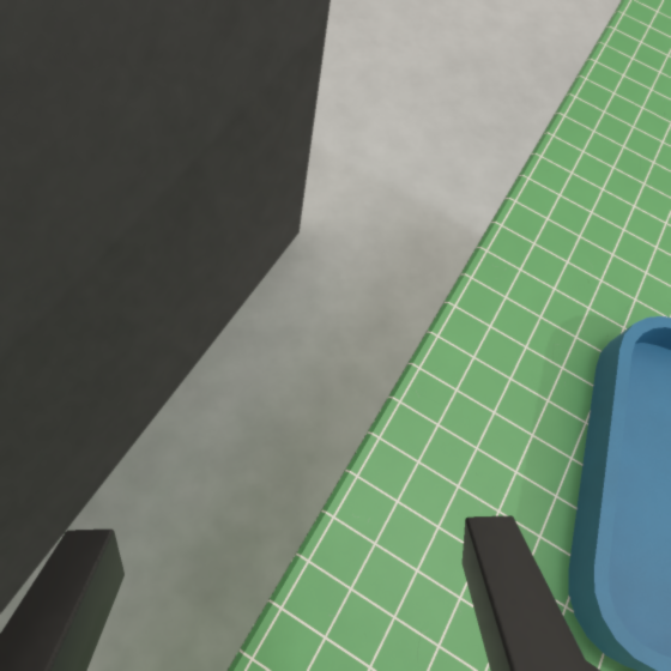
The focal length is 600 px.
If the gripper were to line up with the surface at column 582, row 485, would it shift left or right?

Right

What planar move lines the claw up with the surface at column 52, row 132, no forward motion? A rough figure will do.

187 millimeters left, 38 millimeters up

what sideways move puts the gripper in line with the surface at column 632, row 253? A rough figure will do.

188 millimeters right

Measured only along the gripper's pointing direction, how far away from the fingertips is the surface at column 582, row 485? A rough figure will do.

142 millimeters

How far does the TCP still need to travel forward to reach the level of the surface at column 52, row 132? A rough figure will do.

358 millimeters

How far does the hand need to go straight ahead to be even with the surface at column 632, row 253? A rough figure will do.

254 millimeters

